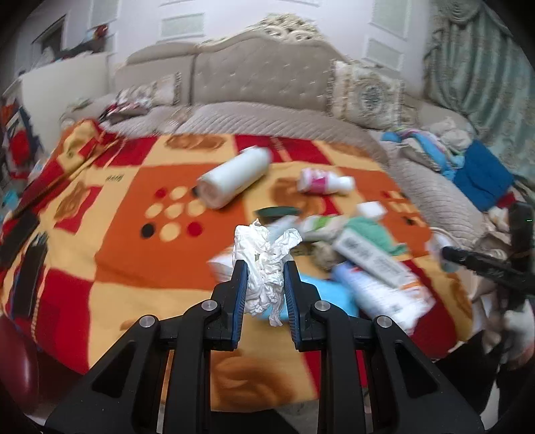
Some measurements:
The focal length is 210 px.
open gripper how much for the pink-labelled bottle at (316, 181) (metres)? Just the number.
0.047
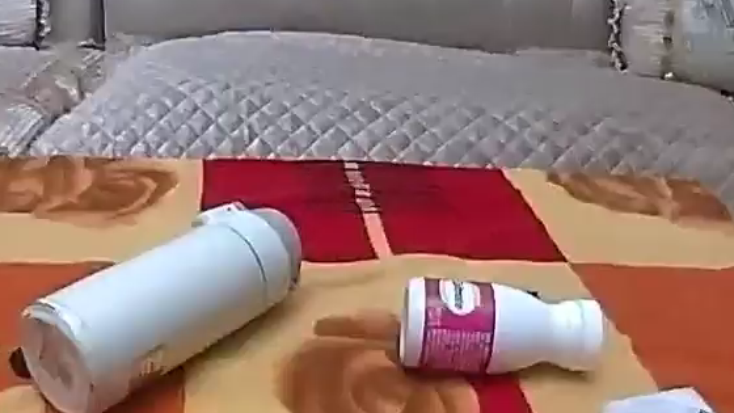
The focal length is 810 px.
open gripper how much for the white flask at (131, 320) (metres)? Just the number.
0.060
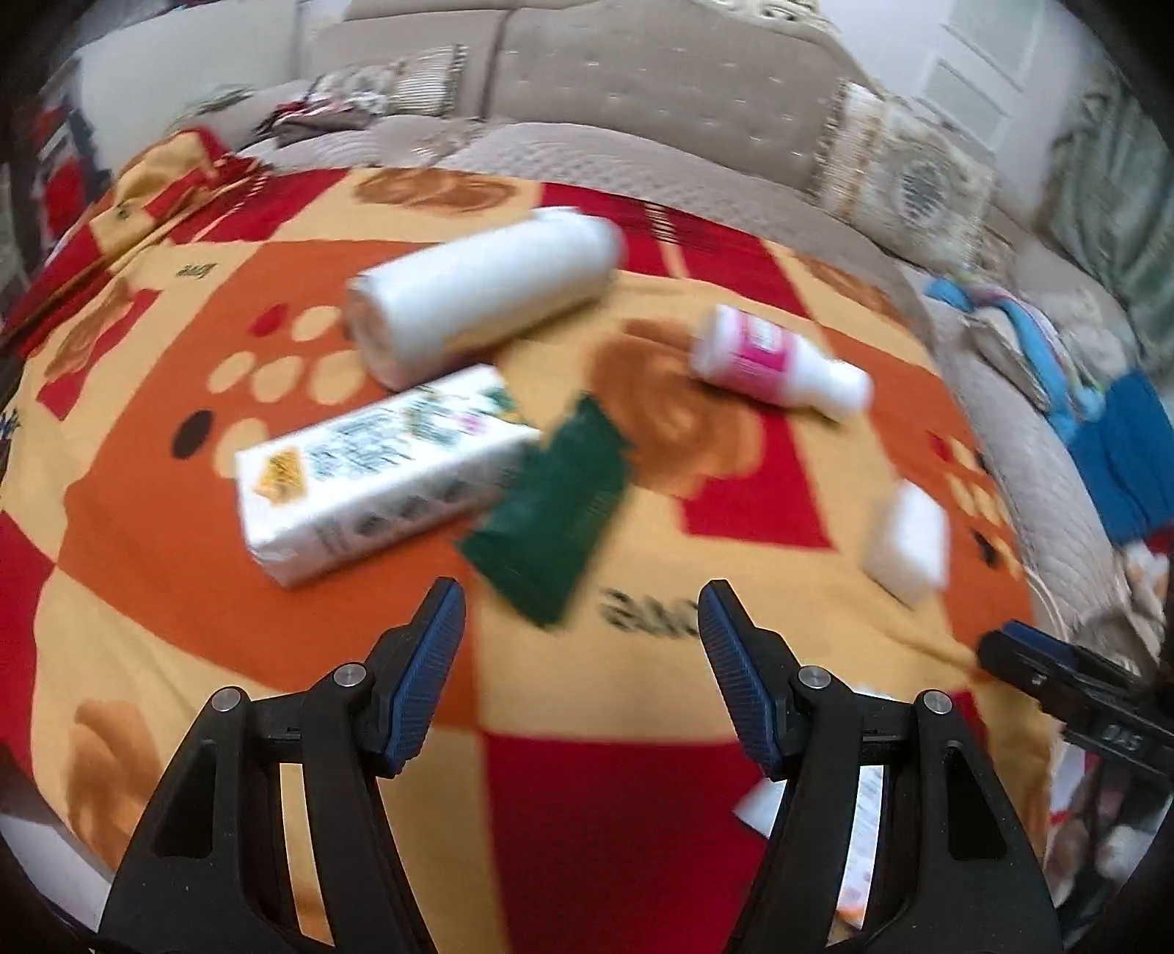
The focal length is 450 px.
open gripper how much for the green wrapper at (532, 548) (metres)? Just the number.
0.040
